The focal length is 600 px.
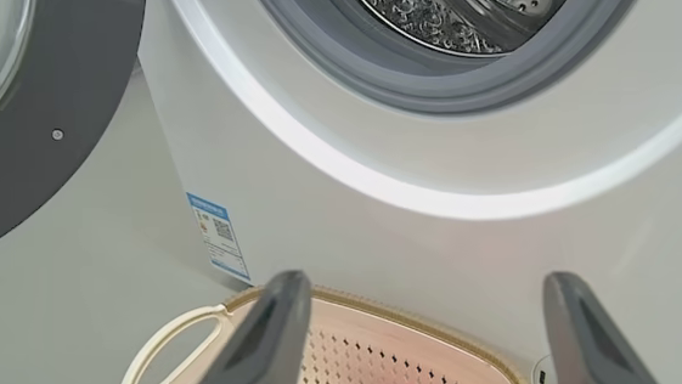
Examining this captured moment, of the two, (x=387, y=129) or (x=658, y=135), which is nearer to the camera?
(x=658, y=135)

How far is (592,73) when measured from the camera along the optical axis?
0.340 metres

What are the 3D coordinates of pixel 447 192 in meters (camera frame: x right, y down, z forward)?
(0.082, 0.001, 0.453)

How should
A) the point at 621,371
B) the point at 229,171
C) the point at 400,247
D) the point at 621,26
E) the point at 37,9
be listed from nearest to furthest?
the point at 621,371 < the point at 621,26 < the point at 37,9 < the point at 400,247 < the point at 229,171

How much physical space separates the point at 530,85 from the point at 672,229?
12.1 cm

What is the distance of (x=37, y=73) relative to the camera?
431mm

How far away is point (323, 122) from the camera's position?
0.503 meters

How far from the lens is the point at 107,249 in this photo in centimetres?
81.3

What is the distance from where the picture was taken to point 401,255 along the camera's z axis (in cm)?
49.9

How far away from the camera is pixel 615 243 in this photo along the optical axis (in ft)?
1.193

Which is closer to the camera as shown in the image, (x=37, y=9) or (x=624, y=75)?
(x=624, y=75)

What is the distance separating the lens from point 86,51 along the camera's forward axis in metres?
0.450

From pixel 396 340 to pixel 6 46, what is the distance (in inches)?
13.81

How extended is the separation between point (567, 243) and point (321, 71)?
22.8 centimetres

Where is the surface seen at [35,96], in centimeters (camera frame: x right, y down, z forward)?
(-20.9, -6.5, 43.7)

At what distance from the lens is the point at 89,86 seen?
0.462m

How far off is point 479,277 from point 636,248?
129 millimetres

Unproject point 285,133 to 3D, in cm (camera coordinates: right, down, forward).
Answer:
(-4.6, -4.9, 51.9)

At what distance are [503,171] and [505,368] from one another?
5.66 inches

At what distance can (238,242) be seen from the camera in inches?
25.82

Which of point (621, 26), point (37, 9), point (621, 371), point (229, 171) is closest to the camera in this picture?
point (621, 371)

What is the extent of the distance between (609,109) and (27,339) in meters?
0.660

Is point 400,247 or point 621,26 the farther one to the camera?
point 400,247
